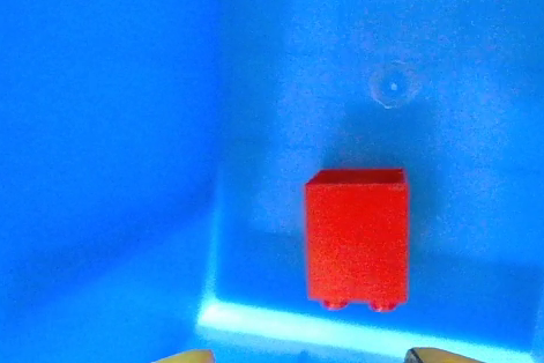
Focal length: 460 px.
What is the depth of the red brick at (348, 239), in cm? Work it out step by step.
Real size ~ 3.2 cm
Edges: (305, 239), (408, 239)
Size in the image = 408 - 305 = 103 px
Depth = focal length * real size / size in the image = 460 * 3.2 / 103 = 14.3 cm
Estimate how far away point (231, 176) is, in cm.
17.9
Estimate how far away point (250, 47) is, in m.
0.17
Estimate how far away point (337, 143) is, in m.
0.17
